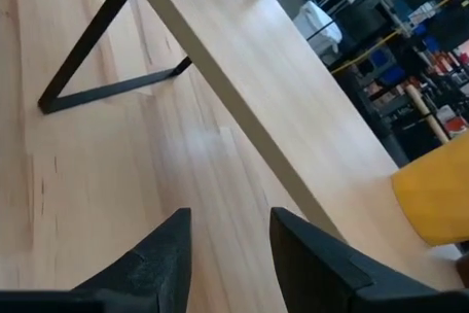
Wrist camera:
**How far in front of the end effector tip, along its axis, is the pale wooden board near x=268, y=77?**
13.3 cm

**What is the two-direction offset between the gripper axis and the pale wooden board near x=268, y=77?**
right by 3.3 cm, up by 3.1 cm

